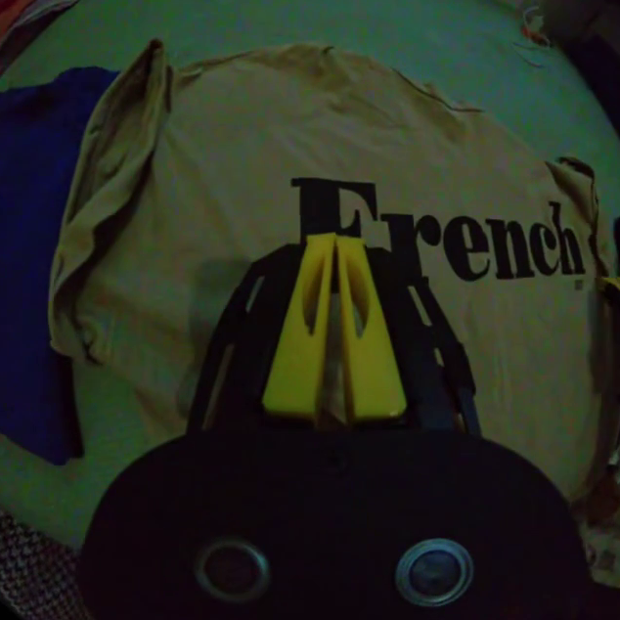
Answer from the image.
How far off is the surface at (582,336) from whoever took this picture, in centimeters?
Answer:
Maybe 26.4 cm.
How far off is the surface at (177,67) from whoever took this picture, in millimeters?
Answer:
Depth: 206 mm.
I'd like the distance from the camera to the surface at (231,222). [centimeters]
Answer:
It's about 20.3 cm away.
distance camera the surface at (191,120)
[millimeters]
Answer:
Roughly 204 mm from the viewpoint.
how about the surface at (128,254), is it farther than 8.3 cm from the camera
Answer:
Yes
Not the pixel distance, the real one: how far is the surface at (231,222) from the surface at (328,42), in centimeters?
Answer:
approx 29.2 cm
